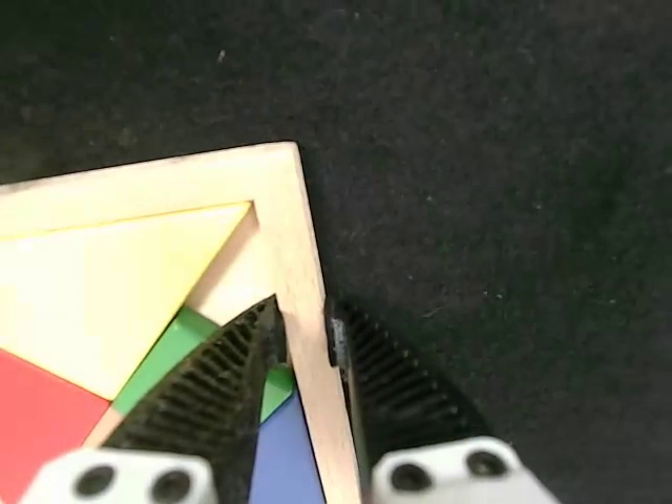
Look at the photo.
The camera's distance to the spot at (603,60) comes out to 4.1 inches.
Between the spot at (75,389) and the spot at (456,99), the lens is nearest to the spot at (456,99).
The camera sees the spot at (40,412) at a depth of 5.8 inches.
Seen from the camera, the spot at (184,471) lies at a depth of 2.9 inches.
From the look of it, the spot at (172,461) is 3.0 inches from the camera.
